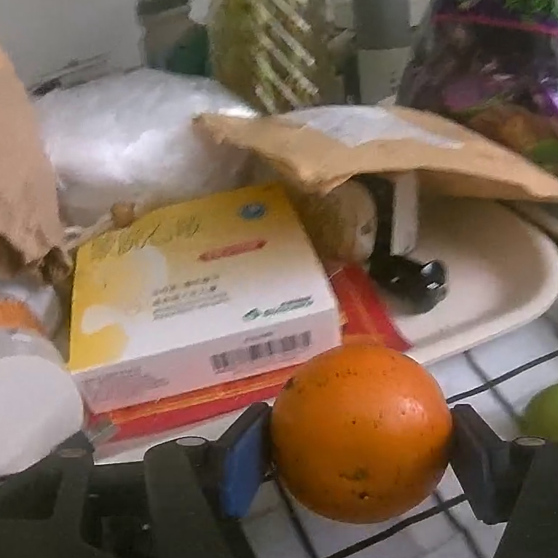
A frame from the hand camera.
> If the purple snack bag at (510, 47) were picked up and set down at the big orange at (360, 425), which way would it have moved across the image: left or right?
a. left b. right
a
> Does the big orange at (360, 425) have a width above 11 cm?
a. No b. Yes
a
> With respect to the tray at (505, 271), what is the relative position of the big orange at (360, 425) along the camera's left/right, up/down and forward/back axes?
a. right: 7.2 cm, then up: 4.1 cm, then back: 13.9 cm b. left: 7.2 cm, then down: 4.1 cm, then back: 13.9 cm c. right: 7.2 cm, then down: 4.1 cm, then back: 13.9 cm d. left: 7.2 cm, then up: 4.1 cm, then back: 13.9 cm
b
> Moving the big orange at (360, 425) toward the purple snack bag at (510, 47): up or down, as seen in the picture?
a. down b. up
b
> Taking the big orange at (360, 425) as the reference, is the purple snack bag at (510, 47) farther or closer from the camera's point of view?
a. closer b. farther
b
